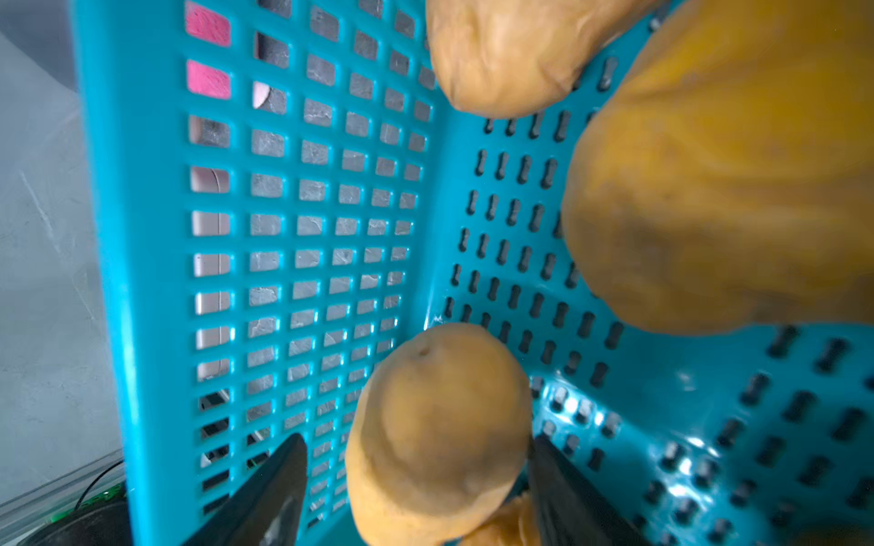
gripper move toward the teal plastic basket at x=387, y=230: Left: 0.015 meters, up: 0.047 meters, forward: 0.055 meters
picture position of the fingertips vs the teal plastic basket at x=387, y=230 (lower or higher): Lower
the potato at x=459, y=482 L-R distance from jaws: Right: 0.010 meters
